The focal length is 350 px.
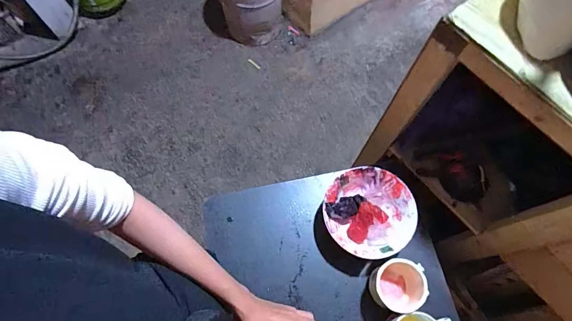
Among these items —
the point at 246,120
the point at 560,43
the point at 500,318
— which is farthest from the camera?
the point at 246,120

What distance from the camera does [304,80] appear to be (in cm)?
161.8

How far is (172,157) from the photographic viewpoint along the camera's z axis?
1.461 metres

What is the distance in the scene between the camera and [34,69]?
1.640 m

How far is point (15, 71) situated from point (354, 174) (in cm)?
174.1

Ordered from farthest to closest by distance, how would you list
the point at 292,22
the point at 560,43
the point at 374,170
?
the point at 292,22, the point at 374,170, the point at 560,43

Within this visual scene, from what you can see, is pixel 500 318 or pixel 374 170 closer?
pixel 374 170

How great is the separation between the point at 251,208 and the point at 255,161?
0.796 m

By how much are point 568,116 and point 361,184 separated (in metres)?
0.314

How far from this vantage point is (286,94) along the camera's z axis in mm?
1591

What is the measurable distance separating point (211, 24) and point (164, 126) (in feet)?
1.745

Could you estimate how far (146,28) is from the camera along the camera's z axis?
1.690 metres

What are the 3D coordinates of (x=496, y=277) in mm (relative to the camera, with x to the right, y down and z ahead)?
(478, 265, 800)

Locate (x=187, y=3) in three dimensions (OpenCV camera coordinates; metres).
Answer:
(-0.468, -0.743, 1.669)

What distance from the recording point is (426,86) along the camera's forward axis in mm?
552

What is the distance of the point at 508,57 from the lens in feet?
1.405

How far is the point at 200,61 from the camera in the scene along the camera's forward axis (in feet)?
5.401

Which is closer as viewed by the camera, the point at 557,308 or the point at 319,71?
the point at 557,308

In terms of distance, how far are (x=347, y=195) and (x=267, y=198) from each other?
0.147 meters

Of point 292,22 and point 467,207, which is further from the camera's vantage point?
point 292,22

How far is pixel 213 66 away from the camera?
1.632m

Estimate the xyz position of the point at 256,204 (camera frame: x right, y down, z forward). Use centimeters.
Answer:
(-5.4, 8.2, 65.6)

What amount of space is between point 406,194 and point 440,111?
0.241 m
